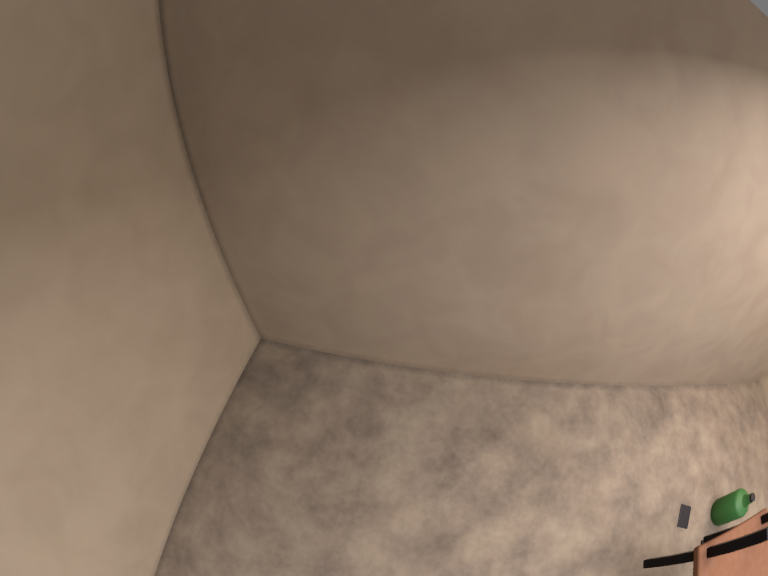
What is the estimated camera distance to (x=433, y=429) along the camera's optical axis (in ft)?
5.61

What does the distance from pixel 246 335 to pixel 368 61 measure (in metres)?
1.92

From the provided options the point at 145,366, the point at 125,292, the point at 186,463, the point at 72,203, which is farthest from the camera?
the point at 186,463

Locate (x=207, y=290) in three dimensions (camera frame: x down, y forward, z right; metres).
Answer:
(0.015, 1.589, -1.054)

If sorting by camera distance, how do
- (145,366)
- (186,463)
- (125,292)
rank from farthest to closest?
1. (186,463)
2. (145,366)
3. (125,292)

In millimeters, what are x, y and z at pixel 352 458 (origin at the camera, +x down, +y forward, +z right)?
(1010, 1584, -187)

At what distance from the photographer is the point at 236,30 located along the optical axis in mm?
787

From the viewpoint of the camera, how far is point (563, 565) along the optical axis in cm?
95.4

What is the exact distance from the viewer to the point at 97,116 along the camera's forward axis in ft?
2.15

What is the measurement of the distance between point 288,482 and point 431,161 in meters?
1.83

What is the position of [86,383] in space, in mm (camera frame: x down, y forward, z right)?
(399, 771, -1242)

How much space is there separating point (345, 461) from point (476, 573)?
1020 millimetres

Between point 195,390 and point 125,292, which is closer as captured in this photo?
point 125,292

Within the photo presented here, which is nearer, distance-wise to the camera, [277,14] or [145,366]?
[277,14]

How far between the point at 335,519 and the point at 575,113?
7.165 feet

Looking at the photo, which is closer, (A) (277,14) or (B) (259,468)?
(A) (277,14)

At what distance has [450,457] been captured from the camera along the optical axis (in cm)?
156.7

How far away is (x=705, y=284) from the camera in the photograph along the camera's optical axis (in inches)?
40.43

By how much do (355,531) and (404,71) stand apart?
211.9 cm

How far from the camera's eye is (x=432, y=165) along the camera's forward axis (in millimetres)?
1087

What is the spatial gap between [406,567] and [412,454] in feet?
2.27

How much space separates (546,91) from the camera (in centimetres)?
78.1

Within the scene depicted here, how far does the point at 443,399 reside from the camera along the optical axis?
186.1 cm
